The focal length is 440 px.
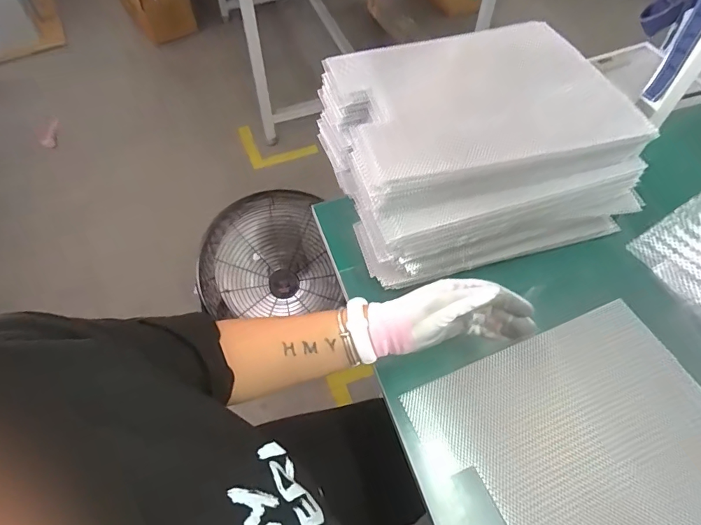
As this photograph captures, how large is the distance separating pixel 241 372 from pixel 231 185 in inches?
67.16

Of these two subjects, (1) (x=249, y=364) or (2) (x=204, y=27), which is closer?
(1) (x=249, y=364)

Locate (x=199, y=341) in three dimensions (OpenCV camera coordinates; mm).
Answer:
(-153, 80, 433)

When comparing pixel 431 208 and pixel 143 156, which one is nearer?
pixel 431 208

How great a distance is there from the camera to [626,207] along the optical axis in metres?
0.600

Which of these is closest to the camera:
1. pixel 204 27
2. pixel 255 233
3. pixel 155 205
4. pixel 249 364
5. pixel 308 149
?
pixel 249 364

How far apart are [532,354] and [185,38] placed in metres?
2.488

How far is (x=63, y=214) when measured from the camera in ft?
6.210

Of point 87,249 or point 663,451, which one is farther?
point 87,249

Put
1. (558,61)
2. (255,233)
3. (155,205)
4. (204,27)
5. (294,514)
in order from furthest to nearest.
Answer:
(204,27) → (155,205) → (255,233) → (558,61) → (294,514)

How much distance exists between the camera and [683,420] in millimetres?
518

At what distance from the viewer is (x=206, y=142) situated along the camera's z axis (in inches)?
74.30

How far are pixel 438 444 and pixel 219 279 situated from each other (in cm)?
74.1

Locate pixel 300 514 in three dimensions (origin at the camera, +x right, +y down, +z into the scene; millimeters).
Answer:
(-36, 181, 310)

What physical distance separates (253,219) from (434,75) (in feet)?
1.953

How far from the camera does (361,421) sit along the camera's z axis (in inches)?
29.25

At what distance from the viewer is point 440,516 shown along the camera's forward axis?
18.21 inches

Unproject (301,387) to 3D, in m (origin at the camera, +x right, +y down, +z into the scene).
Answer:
(-0.148, 0.371, 1.283)

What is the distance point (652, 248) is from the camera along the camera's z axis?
420mm

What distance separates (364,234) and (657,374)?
0.404 m

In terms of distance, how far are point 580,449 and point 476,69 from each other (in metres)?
0.523

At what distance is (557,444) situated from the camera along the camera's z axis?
0.522 meters

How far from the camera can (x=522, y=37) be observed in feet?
2.071
